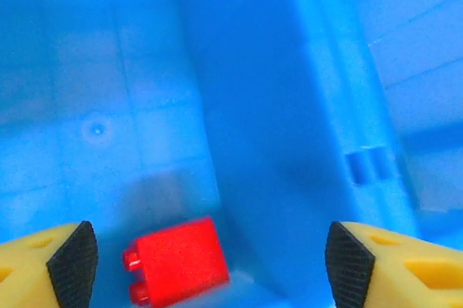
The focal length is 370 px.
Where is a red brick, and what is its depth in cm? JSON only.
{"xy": [177, 262], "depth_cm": 16.9}
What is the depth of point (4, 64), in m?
0.20
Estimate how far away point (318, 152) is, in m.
0.13
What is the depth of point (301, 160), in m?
0.14
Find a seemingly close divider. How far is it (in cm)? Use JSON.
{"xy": [250, 115], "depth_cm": 17.1}
